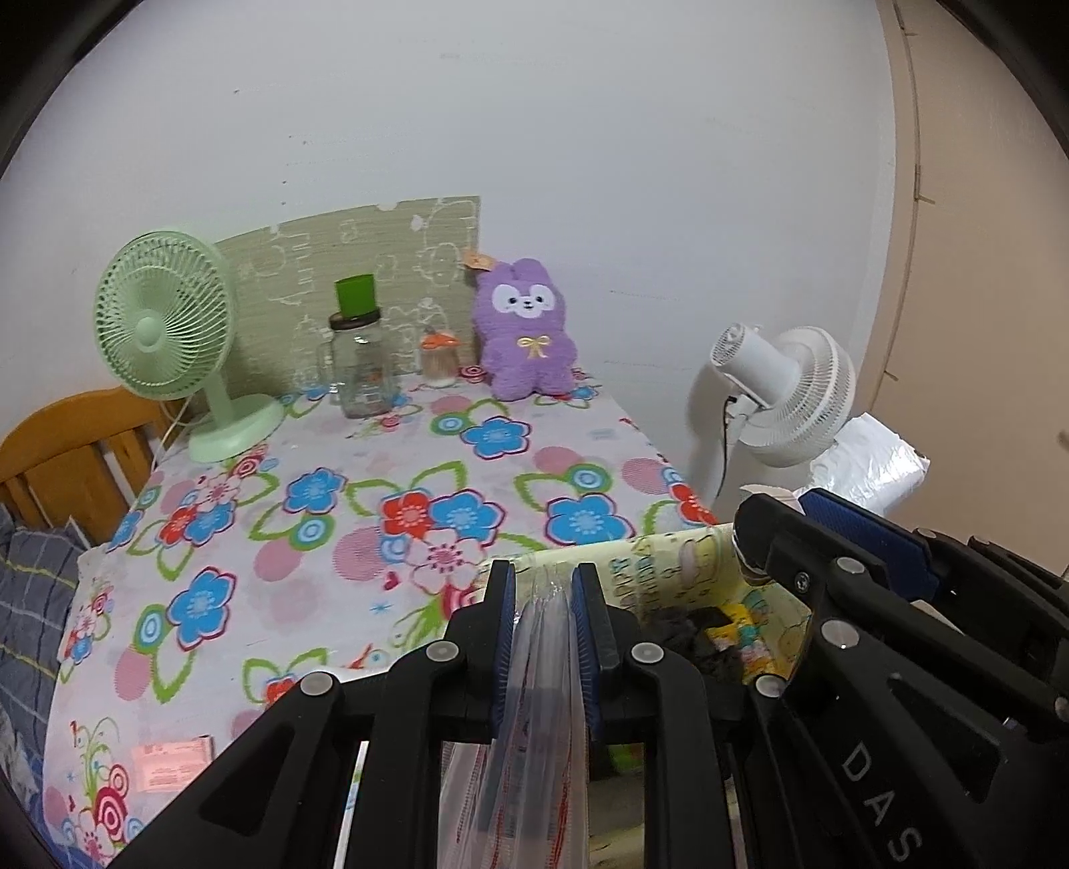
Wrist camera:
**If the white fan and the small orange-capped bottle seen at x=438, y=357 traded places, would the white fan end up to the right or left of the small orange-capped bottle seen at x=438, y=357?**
Left

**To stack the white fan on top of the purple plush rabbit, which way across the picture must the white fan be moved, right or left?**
Left

